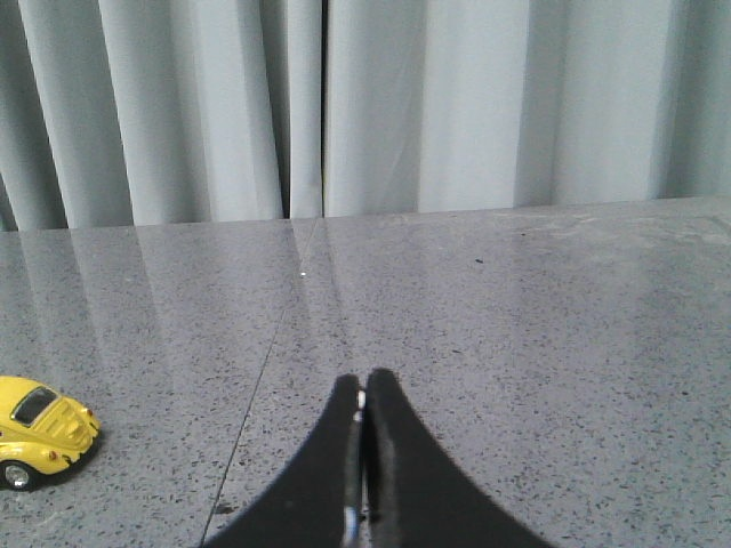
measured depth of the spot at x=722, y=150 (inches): 26.5
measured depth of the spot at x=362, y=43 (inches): 24.9
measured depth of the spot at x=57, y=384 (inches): 13.8
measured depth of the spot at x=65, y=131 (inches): 27.2
